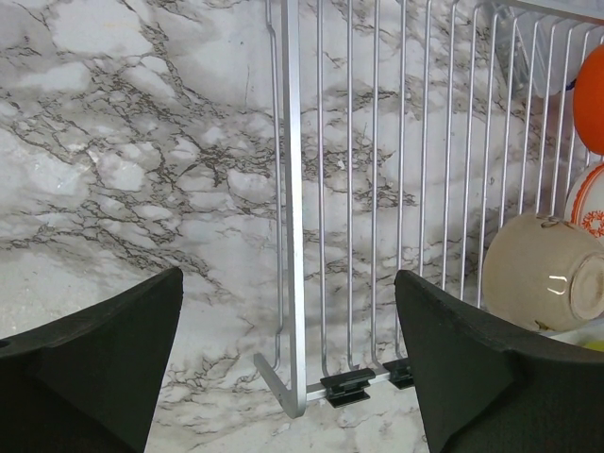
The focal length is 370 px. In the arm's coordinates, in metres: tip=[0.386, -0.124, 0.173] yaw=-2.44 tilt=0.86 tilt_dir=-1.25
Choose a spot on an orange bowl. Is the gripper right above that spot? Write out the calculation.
Orange bowl: pixel (588, 98)
Where the gripper would land: (217, 237)
Gap right in the picture ~ 0.336 m
Gap up in the picture ~ 0.127 m
Picture right, in the arm's axes = (cos(yaw), sin(yaw)) = (cos(-2.44), sin(-2.44)) = (-0.764, -0.645)
Picture up, in the arm's axes = (-sin(yaw), cos(yaw)) = (0.645, -0.764)
Move = gap right * picture right + gap up * picture up = 0.336 * (-0.764, -0.645) + 0.127 * (0.645, -0.764) = (-0.175, -0.314) m
New position = tip + move = (0.386, -0.124) + (-0.175, -0.314) = (0.211, -0.438) m
Distance to move = sqrt((-0.175)**2 + (-0.314)**2) = 0.359 m
Lined up (within 0.02 m)? 0.359 >= 0.02, so no
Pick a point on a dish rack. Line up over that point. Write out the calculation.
Dish rack: pixel (416, 195)
Where the gripper would land: (217, 237)
Gap right in the picture ~ 0.192 m
Gap up in the picture ~ 0.034 m
Picture right, in the arm's axes = (cos(yaw), sin(yaw)) = (cos(-2.44), sin(-2.44)) = (-0.764, -0.645)
Picture up, in the arm's axes = (-sin(yaw), cos(yaw)) = (0.645, -0.764)
Move = gap right * picture right + gap up * picture up = 0.192 * (-0.764, -0.645) + 0.034 * (0.645, -0.764) = (-0.125, -0.150) m
New position = tip + move = (0.386, -0.124) + (-0.125, -0.150) = (0.261, -0.274) m
Distance to move = sqrt((-0.125)**2 + (-0.150)**2) = 0.195 m
Lined up already (within 0.02 m)? 0.195 >= 0.02, so no
